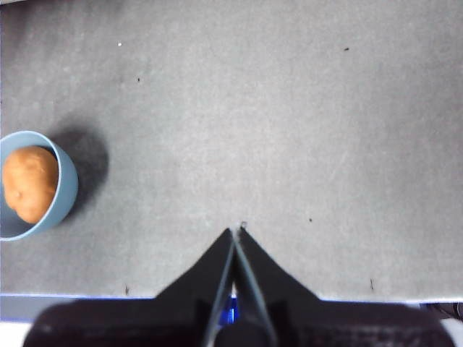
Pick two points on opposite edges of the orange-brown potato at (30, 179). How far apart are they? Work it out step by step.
Actual size ≈ 8.4 cm
Endpoints: (30, 147), (30, 223)
Size in the image = 223 - 147 = 76 px
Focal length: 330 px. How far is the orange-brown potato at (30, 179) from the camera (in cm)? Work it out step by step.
Distance from the camera = focal length · actual size / size in the image = 330 · 8.4 / 76 = 36.5 cm
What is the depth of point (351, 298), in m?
0.299
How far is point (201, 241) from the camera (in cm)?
34.6
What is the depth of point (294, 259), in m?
0.319
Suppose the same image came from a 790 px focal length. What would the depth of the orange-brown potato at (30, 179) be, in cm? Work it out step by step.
Distance from the camera = focal length · actual size / size in the image = 790 · 8.4 / 76 = 87.3 cm
